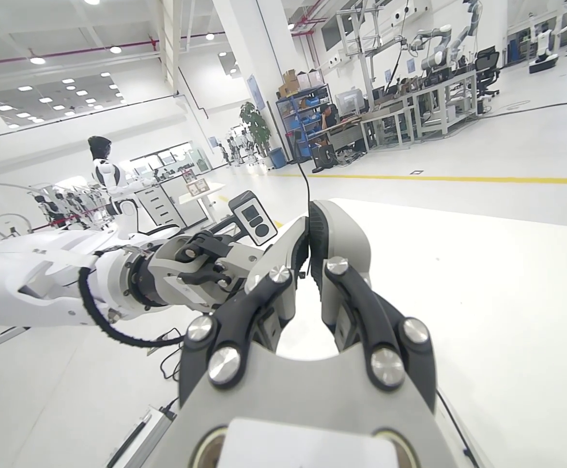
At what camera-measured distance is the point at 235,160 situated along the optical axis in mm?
6501

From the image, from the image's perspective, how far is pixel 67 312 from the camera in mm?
268

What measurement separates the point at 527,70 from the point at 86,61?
1045.7cm

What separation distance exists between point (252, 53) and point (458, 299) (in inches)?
218.21

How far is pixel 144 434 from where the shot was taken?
1.048 m

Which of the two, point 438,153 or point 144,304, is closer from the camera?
point 144,304

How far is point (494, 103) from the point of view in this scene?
3233mm

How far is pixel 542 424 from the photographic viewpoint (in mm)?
189

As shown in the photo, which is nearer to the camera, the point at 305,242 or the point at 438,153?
the point at 305,242

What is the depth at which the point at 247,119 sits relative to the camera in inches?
207.33

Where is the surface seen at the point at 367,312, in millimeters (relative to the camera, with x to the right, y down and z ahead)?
(28, 26, 71)

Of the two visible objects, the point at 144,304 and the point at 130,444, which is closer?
the point at 144,304

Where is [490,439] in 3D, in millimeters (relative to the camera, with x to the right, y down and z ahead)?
(197, 194, 200)

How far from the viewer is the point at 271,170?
18.051ft

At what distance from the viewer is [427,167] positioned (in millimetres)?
2345

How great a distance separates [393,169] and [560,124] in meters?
1.731

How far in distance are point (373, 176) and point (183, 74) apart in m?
6.576
